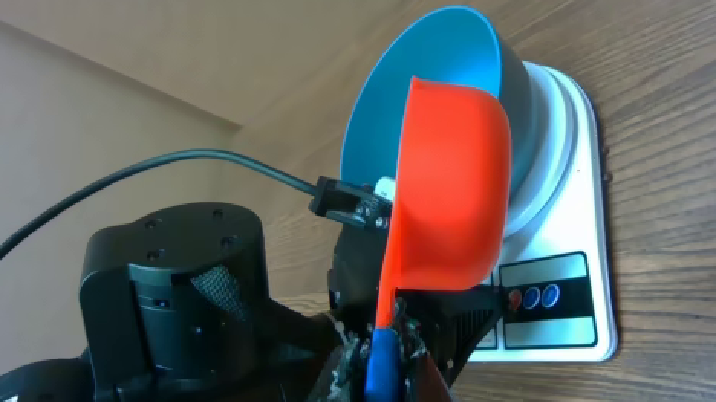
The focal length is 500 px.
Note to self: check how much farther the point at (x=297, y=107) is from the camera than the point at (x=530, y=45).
About 414 mm.
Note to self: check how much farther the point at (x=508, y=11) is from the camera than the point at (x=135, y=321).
About 251 mm.
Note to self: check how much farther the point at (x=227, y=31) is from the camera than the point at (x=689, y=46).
About 446 mm.
